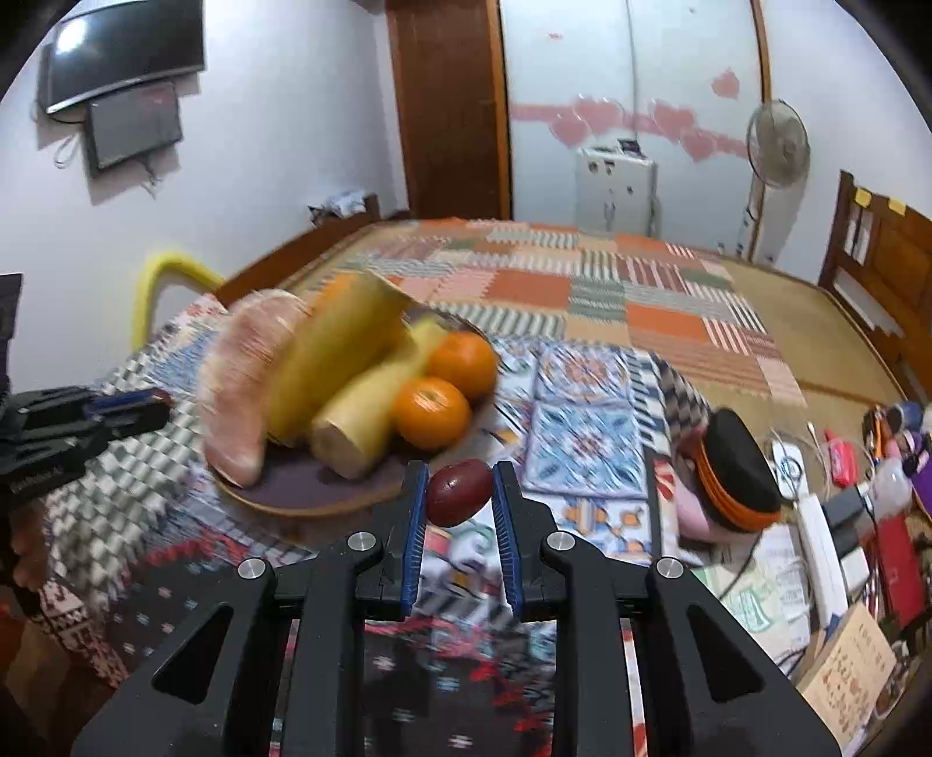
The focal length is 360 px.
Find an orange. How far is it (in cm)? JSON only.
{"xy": [431, 413], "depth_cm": 15.9}
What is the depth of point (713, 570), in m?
0.25
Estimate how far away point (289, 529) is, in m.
0.16
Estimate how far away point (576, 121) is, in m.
1.45
